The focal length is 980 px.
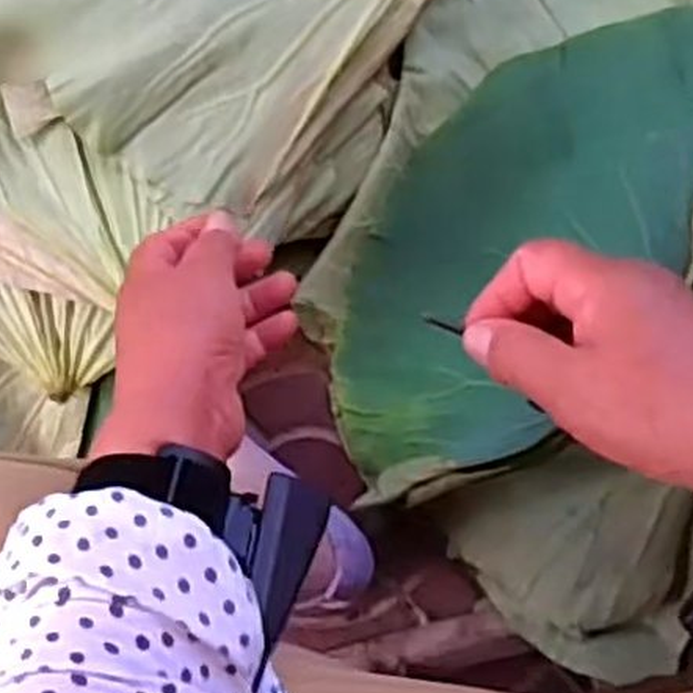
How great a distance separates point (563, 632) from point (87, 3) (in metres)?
0.564

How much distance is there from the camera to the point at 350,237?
727 mm

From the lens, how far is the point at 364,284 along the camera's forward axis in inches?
29.10

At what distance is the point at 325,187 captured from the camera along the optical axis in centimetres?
69.3

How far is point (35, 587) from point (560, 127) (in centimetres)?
51.8

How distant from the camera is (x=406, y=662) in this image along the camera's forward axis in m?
0.750

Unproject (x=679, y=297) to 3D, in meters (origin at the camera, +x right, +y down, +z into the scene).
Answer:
(0.123, -0.019, 0.380)

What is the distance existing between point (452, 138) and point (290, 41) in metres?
0.139

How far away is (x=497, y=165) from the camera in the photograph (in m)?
0.716

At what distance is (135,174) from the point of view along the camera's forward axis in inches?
26.96

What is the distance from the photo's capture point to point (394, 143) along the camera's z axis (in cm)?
71.6

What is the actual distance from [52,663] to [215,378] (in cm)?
14.7

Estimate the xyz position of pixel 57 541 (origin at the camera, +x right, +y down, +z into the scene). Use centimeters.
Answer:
(-10.7, 7.2, 35.7)

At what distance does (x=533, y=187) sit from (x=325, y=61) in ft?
0.568

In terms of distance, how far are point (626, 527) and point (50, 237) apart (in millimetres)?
452

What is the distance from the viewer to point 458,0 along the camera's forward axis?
2.423 ft

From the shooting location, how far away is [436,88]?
28.49 inches

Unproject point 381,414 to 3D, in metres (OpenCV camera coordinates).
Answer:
(0.025, 0.052, 0.762)
